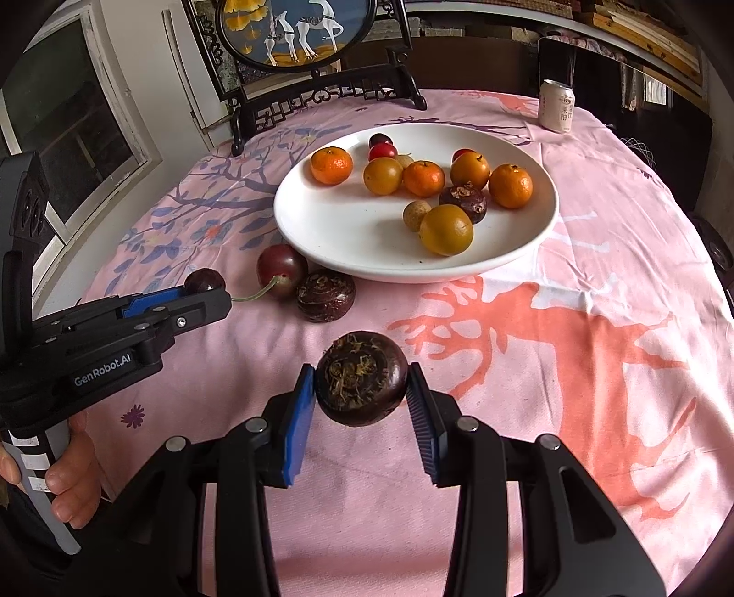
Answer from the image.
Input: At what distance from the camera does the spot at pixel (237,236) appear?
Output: about 10.7 inches
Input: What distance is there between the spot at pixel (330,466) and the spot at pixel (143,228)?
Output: about 18.6 inches
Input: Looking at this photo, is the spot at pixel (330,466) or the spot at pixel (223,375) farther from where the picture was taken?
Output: the spot at pixel (223,375)
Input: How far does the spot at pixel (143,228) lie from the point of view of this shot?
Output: about 14.3 inches
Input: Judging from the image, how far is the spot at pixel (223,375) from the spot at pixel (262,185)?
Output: about 10.4 inches
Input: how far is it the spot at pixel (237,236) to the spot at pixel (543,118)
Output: about 19.9 inches
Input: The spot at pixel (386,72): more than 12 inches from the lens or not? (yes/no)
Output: yes
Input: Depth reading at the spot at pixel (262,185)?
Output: about 13.3 inches
